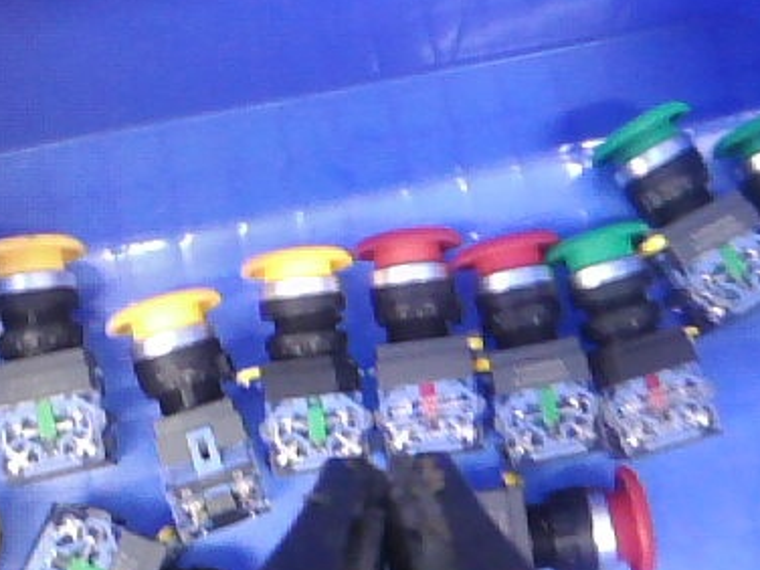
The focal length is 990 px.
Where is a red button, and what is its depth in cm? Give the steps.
Location: (409, 245)
Edges: (354, 252), (461, 240)
Apparent span = √((461 − 354)² + (252 − 240)²) = 108 px
Physical span ≈ 3.6 cm
Distance = focal length × physical span ÷ apparent span = 990 × 3.6 ÷ 108 = 33.0 cm
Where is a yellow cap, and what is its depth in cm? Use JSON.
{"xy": [31, 251], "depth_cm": 32.3}
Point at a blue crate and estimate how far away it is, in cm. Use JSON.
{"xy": [193, 63], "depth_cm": 34.2}
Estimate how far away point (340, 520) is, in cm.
10.1
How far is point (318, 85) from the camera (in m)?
0.38
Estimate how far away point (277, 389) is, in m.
0.32
